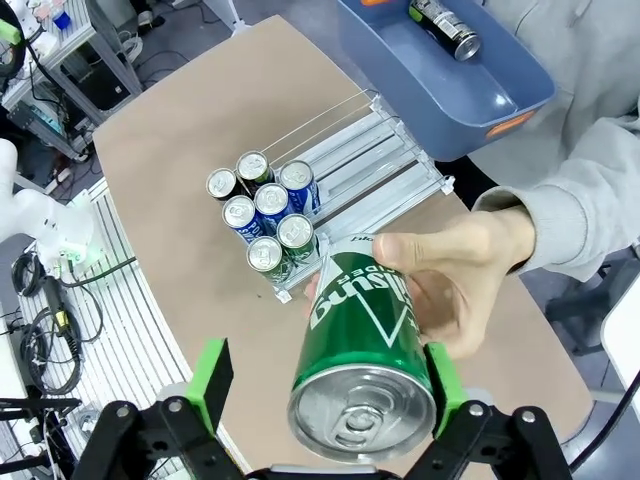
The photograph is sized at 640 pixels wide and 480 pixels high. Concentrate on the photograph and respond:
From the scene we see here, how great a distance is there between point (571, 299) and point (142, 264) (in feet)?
5.04

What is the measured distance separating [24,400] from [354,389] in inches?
32.13

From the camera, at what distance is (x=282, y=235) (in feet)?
1.67

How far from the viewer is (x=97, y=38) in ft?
4.02

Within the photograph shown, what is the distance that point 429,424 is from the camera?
4.34 inches

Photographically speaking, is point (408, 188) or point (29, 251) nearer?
point (408, 188)

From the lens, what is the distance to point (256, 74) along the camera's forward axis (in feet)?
2.52

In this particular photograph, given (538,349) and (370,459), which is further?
(538,349)

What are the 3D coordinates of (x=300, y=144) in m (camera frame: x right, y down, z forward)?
(-0.038, -0.209, 0.706)

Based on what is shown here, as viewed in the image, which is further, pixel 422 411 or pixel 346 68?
pixel 346 68

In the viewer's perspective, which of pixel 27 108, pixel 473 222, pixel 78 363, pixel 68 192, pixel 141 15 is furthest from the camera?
pixel 141 15

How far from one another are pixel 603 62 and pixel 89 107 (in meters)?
2.08

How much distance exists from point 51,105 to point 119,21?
1.01 meters

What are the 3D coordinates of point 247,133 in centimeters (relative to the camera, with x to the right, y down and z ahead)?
(-15.2, -24.3, 72.8)

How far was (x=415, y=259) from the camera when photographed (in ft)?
0.64

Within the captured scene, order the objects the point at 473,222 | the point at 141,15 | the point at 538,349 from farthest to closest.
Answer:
1. the point at 141,15
2. the point at 538,349
3. the point at 473,222

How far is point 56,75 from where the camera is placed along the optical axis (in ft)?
4.04

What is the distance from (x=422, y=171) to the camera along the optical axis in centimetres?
65.9

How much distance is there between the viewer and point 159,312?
79.3 centimetres

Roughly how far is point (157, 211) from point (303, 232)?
0.38m

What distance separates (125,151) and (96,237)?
10.23 inches

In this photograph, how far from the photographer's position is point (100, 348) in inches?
30.67

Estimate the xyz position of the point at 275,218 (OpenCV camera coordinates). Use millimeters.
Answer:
(-66, -44, 535)
